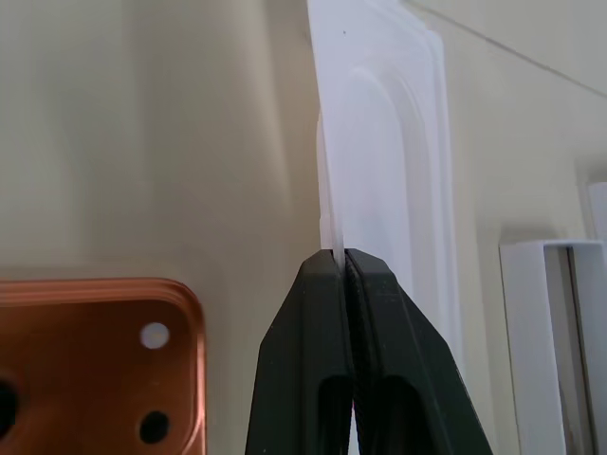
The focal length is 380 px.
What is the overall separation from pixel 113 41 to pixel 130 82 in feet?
0.036

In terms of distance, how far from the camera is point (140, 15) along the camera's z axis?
0.098 metres

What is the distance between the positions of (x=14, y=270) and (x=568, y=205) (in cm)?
27.3

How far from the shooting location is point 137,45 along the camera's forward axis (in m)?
0.097

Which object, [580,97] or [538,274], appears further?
[580,97]

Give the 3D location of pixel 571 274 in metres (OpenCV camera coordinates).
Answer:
(0.164, 0.028, 0.226)

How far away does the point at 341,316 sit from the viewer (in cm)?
6.6

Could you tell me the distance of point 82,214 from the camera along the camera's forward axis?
0.281 ft

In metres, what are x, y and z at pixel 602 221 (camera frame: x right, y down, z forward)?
(0.207, -0.005, 0.255)

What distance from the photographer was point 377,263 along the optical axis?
0.274 feet

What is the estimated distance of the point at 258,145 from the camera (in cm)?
11.3

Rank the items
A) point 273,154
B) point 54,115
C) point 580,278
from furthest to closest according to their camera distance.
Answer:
point 580,278
point 273,154
point 54,115

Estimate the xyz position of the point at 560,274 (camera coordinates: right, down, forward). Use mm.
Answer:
(151, 27, 217)

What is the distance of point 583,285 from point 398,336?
228mm

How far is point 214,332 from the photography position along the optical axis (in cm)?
10.2

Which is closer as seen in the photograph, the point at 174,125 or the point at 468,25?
the point at 174,125

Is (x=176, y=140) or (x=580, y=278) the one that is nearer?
(x=176, y=140)

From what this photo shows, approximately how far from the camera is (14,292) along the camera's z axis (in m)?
0.078

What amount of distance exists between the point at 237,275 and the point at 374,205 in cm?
5.7

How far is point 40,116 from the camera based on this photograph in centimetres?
8.3

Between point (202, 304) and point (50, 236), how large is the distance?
0.039m

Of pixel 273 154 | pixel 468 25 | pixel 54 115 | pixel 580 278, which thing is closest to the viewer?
pixel 54 115

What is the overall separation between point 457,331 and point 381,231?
0.196 feet
